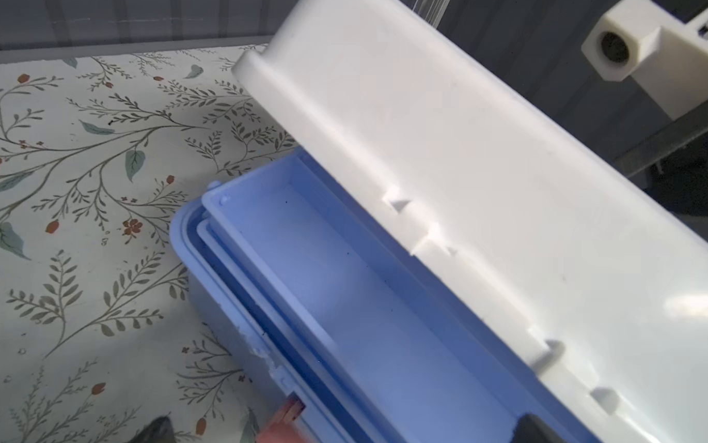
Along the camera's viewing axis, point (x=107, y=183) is 26.7 cm out.
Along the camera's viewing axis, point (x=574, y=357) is 10.8 cm out.
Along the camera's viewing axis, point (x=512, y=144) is 11.7 cm out.
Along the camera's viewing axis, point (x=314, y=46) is 13.6 cm out.
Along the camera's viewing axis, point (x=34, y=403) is 18.0 cm out.
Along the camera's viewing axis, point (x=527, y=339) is 11.0 cm out.
